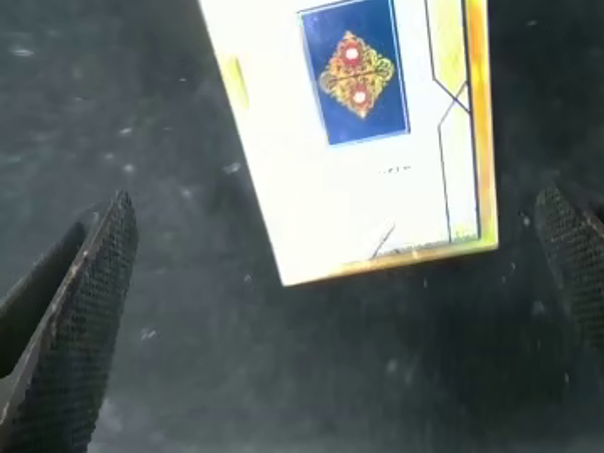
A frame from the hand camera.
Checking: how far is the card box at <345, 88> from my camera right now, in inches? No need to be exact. 5
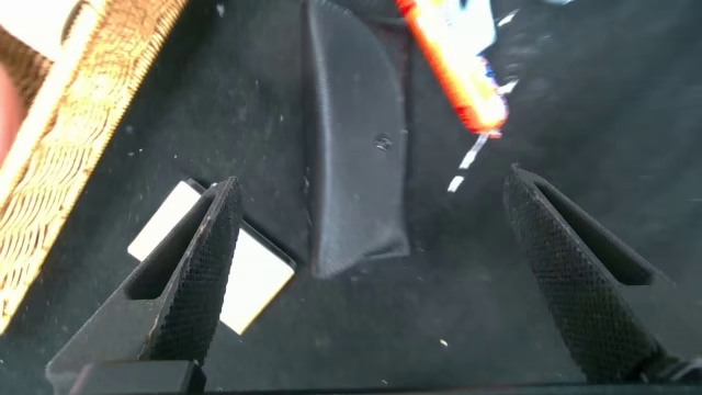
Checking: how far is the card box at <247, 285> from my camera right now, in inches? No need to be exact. 10
